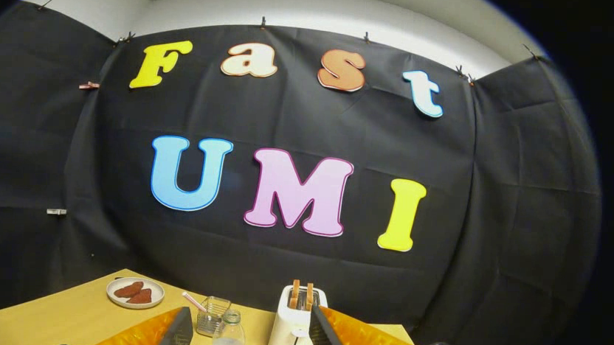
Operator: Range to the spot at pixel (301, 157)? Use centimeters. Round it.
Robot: 82 cm.
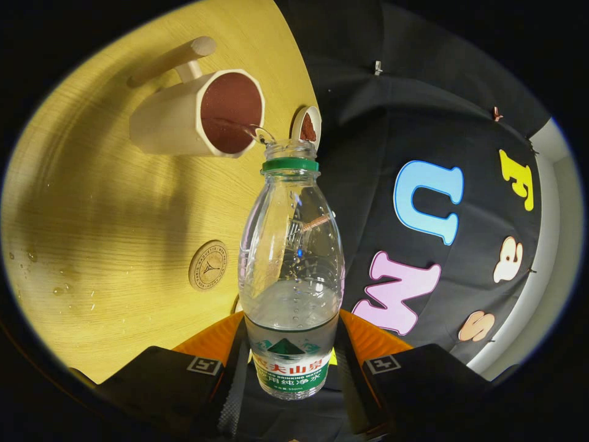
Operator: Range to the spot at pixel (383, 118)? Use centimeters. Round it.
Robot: 69 cm.
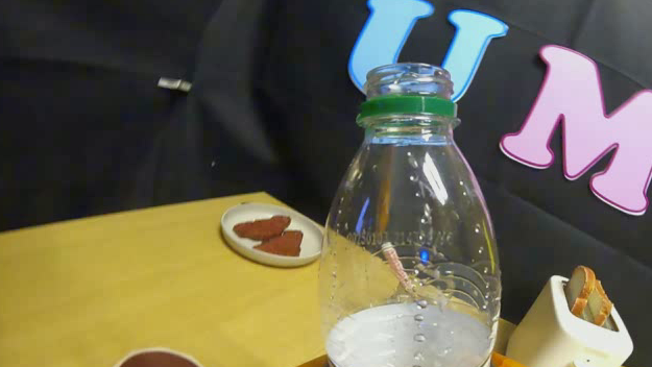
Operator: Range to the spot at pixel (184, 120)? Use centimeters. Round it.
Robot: 97 cm.
